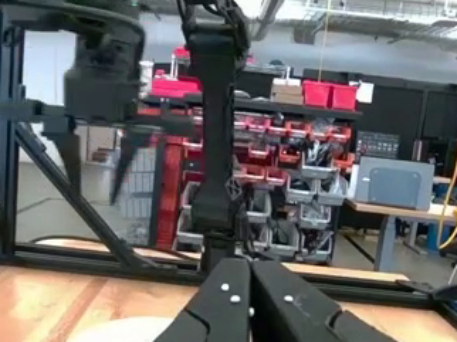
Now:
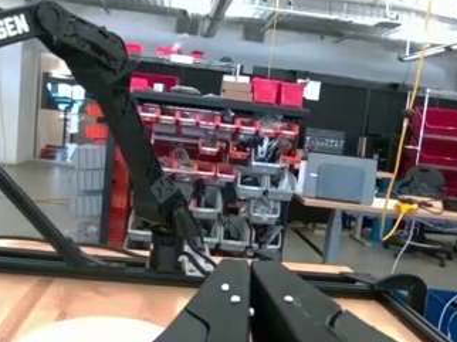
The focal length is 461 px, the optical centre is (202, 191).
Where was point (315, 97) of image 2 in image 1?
[368, 99]
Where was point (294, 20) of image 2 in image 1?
[346, 21]
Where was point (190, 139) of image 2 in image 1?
[240, 143]
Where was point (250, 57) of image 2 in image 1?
[300, 59]
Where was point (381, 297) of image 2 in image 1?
[439, 307]
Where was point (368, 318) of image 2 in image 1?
[426, 329]
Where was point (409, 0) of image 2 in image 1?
out of view
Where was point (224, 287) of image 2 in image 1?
on the gripper
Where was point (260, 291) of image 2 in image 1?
on the gripper
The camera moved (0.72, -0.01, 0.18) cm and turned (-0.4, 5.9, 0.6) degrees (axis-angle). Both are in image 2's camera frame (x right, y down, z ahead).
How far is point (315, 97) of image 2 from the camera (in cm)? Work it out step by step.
In image 1: (368, 99)
Lens distortion: small
Corrected for the turn = (368, 99) rotated by (0.4, -5.9, -0.6) degrees = (315, 97)
Shift in x = 315 - 315 = 0 px, too small to triangulate
Estimated depth ≈ 472.3 cm
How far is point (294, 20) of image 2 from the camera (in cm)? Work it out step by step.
In image 1: (346, 21)
Lens distortion: small
Corrected for the turn = (346, 21) rotated by (0.4, -5.9, -0.6) degrees = (294, 21)
Shift in y = 21 - 20 = 1 px, too small to triangulate
Estimated depth ≈ 505.4 cm
